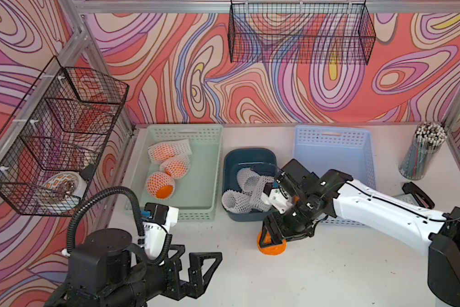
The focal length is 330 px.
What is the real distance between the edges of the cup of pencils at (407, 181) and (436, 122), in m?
0.21
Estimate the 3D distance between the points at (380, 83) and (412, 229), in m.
0.74
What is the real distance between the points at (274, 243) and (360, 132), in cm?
54.4
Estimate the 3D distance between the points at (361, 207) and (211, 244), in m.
0.54
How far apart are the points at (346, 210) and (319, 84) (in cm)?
65.1
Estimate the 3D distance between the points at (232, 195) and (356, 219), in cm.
41.3
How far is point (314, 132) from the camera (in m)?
1.12
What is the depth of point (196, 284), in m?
0.51
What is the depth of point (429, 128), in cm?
95.8
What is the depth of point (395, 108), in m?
1.22
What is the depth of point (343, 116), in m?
1.24
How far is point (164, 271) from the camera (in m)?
0.52
